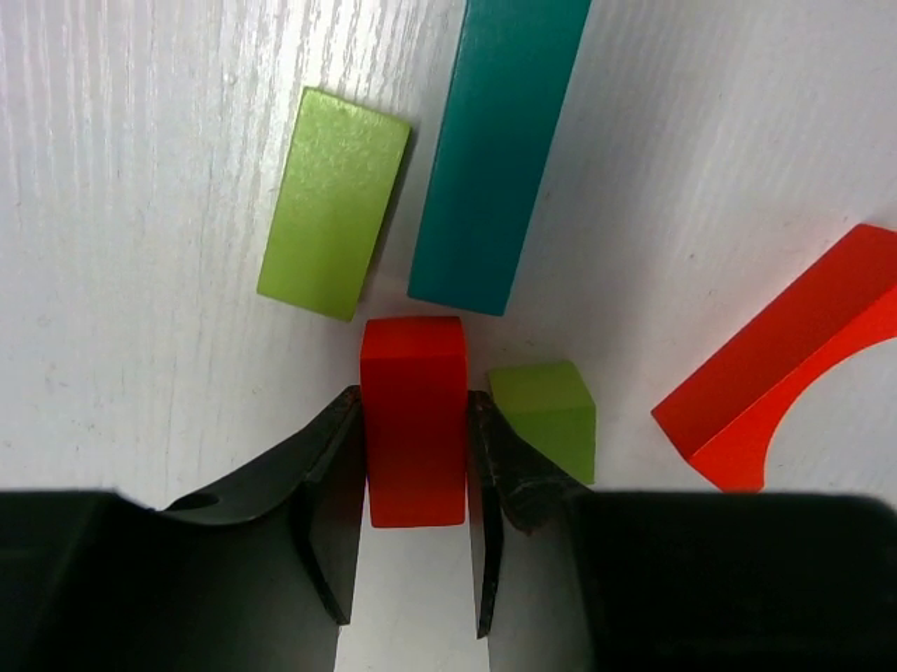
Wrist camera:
**Test: the green bar located at x=344, y=160 width greater than 1 centimetre?
Options: Yes | No**
Yes

**Longest side of the green bar located at x=344, y=160 — how long?
Options: 8 centimetres | 14 centimetres | 3 centimetres | 5 centimetres**
5 centimetres

**If you measured straight from the red bar located at x=412, y=356 to the small green cube located at x=547, y=402 with a ruler, what would you get?
Options: 11 centimetres | 4 centimetres | 8 centimetres | 6 centimetres**
4 centimetres

**How far does the camera sit from the small green cube located at x=547, y=402?
Options: 5 centimetres | 8 centimetres | 14 centimetres**
14 centimetres

